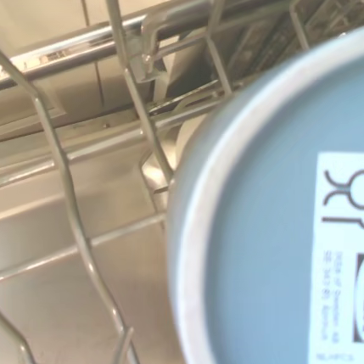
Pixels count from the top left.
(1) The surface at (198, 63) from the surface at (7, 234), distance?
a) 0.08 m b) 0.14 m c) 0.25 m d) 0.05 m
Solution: c) 0.25 m
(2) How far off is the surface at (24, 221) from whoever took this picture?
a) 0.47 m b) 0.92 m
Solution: a) 0.47 m
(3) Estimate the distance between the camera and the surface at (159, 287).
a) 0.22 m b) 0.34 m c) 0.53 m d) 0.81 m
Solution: c) 0.53 m
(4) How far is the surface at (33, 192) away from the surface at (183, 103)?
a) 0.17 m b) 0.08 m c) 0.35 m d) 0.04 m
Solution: a) 0.17 m
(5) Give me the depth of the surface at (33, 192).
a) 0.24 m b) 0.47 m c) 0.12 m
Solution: b) 0.47 m
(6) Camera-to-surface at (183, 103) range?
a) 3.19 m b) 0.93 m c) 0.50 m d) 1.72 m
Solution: c) 0.50 m
